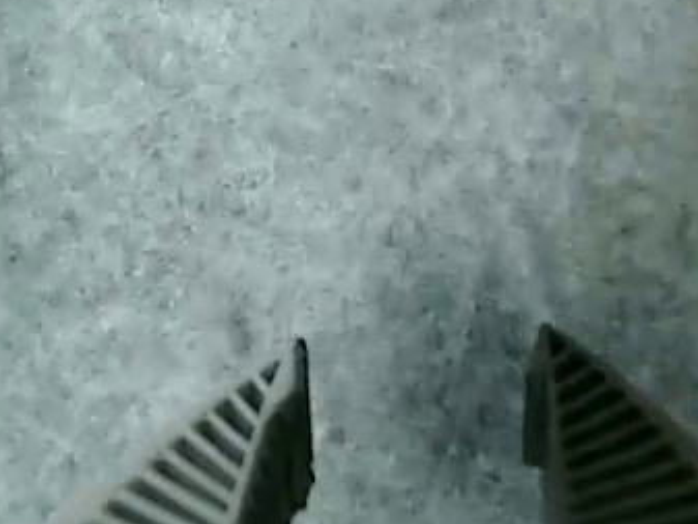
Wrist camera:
Input: How far apart are the point at (204, 359) and the point at (645, 280) in real space, point to point?
a: 16 cm
b: 8 cm
c: 32 cm
Output: b: 8 cm
Input: How far away does the point at (17, 253) sit from the point where this was shot?
a: 48 cm
b: 17 cm
c: 29 cm
d: 10 cm
Output: b: 17 cm
Input: Report the point-to-point distance between the point at (11, 330) and the point at (133, 56).
a: 10 cm
b: 5 cm
Output: b: 5 cm
Input: Can you measure the point at (224, 75) to the point at (417, 160)?
a: 9 cm
b: 6 cm
c: 2 cm
d: 4 cm
Output: d: 4 cm
Input: Find the distance between the point at (224, 75) and the camera.
a: 17 cm
b: 11 cm
Output: a: 17 cm
